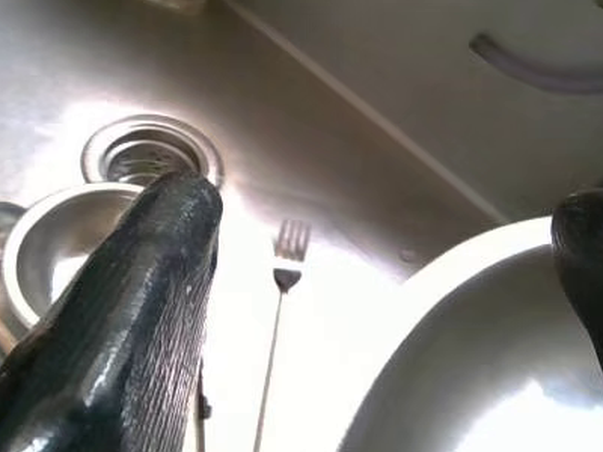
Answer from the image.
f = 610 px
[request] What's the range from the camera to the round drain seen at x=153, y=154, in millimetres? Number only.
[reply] 483
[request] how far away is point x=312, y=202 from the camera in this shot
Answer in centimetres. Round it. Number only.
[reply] 49
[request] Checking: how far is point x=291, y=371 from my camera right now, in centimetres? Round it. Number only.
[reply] 40
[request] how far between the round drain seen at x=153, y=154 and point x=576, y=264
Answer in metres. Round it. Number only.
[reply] 0.43
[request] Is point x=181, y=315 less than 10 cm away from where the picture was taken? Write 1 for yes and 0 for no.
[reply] 1
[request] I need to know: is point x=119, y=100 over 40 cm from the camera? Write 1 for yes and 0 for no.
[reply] 1
